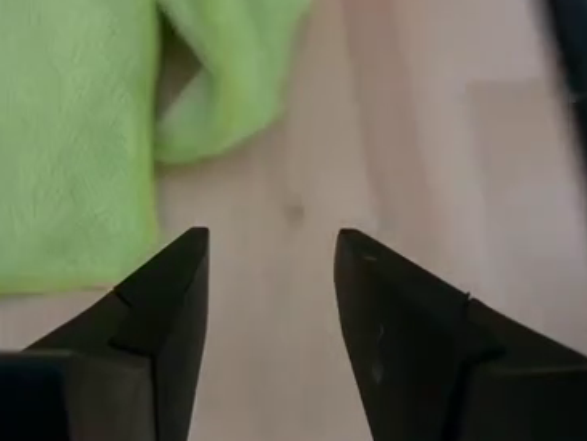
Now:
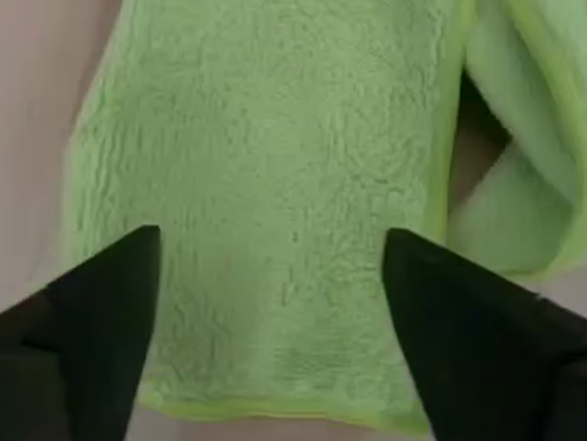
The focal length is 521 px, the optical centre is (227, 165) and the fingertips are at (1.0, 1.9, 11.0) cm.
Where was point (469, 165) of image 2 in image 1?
[175, 76]
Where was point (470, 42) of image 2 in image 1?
out of view
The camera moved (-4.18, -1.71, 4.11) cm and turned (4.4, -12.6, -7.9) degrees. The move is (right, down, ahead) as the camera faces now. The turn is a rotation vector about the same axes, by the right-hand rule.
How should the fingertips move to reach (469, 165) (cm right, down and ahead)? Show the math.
In image 1: (175, 76)
Lens distortion: small
Corrected for the turn = (175, 76) rotated by (-4.4, 12.6, 7.9) degrees = (300, 118)
Disparity in x = 300 − 469 = -169 px
Pixels from centre = 300 − 227 = 73 px
Depth = (focal length × move right − pixels from centre × move ahead) / disparity = (521 × (-4.18) − 73 × 4.11) / (-169) = (-2177.78 − 300.03) / (-169) = -2477.81 / (-169) = 14.7 cm
Right of the camera = (x − centre x) × depth / focal length = (469 − 227) × 14.7 / 521 = 6.8 cm
Down from the camera = (y − centre y) × depth / focal length = (165 − 165) × 14.7 / 521 = 0.0 cm
From the fingertips = (right, down, depth) − fingertips = (6.8, 0.0, 14.7) − (1.0, 1.9, 11.0) = (5.8, -1.9, 3.7) cm
Would the fingertips close on that exact spot? no
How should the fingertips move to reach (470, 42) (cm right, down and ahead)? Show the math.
In image 1: out of view, so can't triangulate
Estimated depth ≈ 14.0 cm
Right of the camera = (x − centre x) × depth / focal length = (470 − 227) × 14.0 / 521 = 6.5 cm
Down from the camera = (y − centre y) × depth / focal length = (42 − 165) × 14.0 / 521 = -3.3 cm
From the fingertips = (right, down, depth) − fingertips = (6.5, -3.3, 14.0) − (1.0, 1.9, 11.0) = (5.5, -5.2, 3.0) cm
Would the fingertips close on that exact spot? no
